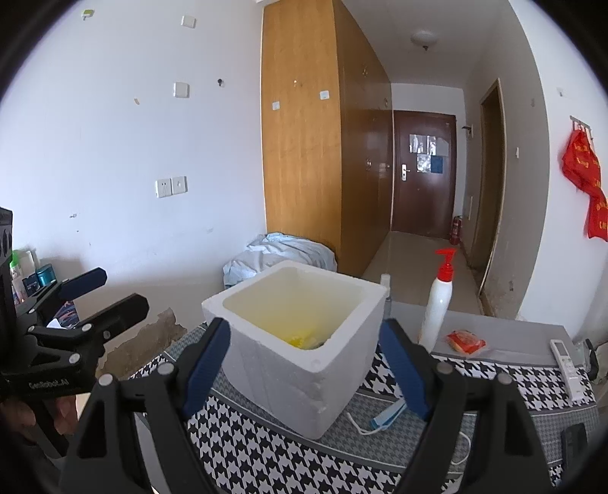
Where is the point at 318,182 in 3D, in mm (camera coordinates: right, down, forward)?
(91, -487, 1439)

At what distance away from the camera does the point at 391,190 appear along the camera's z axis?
3357 millimetres

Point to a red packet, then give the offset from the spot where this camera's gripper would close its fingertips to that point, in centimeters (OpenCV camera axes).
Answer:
(465, 340), offset (31.5, 12.3, 22.6)

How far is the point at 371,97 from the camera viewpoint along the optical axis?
178.7 cm

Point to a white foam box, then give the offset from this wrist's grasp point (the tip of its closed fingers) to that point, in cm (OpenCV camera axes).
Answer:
[300,353], offset (-0.5, 4.8, 6.7)

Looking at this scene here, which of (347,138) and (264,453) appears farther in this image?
(347,138)

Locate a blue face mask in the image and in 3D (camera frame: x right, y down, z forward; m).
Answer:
[387, 414], at (0.112, 0.209, 0.247)

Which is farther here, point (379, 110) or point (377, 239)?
point (377, 239)

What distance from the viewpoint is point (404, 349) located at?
0.088 metres

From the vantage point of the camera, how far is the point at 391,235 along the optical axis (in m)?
3.500

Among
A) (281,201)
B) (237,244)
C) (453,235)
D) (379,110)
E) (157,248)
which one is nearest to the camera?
(157,248)

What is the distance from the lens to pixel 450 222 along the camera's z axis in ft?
10.501

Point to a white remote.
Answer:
(568, 364)

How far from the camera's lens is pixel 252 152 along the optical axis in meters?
1.454

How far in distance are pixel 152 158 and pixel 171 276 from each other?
616mm

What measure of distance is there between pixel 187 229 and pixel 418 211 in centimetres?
342.0

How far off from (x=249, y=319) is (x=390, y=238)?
3.334 m

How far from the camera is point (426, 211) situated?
334.0 centimetres

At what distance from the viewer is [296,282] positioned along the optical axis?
0.374 meters

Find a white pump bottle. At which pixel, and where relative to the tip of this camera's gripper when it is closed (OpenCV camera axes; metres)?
[437, 304], offset (0.216, 0.038, 0.203)

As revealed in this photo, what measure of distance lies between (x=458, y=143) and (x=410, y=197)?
1.247m

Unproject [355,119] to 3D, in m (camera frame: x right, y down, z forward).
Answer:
(0.374, -1.015, 1.459)
